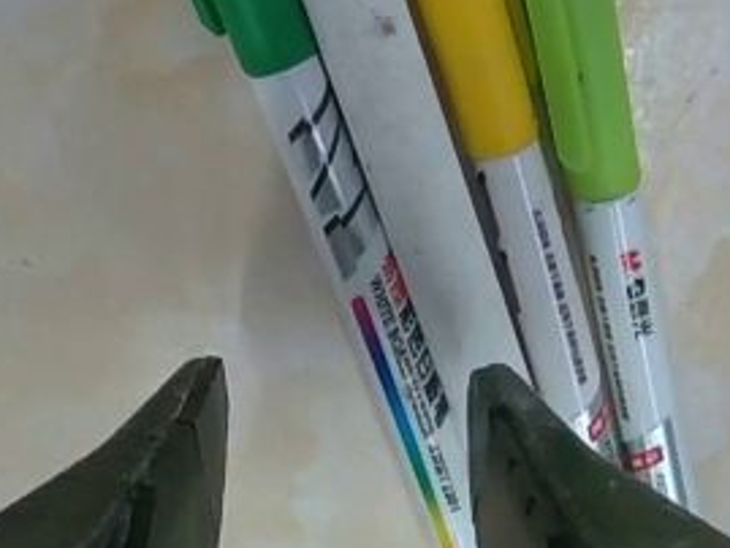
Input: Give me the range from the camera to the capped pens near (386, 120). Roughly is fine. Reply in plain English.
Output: 143 millimetres.
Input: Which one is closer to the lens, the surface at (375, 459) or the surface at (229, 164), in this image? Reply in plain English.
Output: The surface at (229, 164), it seems.
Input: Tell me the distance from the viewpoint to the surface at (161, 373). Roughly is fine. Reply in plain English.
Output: About 167 millimetres from the camera.
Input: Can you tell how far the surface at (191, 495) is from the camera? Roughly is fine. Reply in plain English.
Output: Depth: 115 millimetres.
